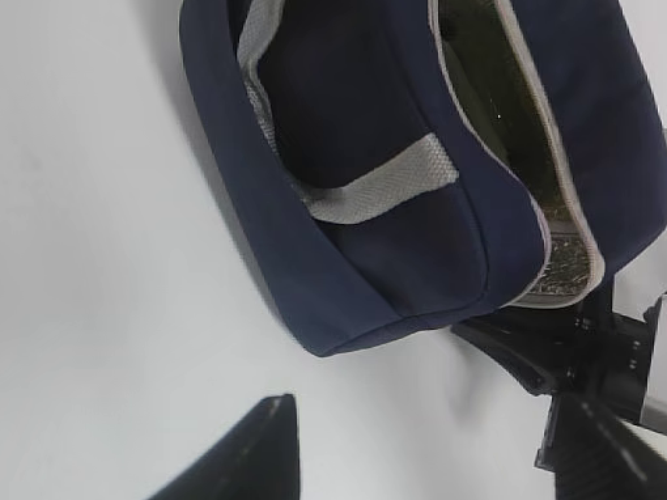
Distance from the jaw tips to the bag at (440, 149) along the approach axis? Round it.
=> Roughly 6 inches
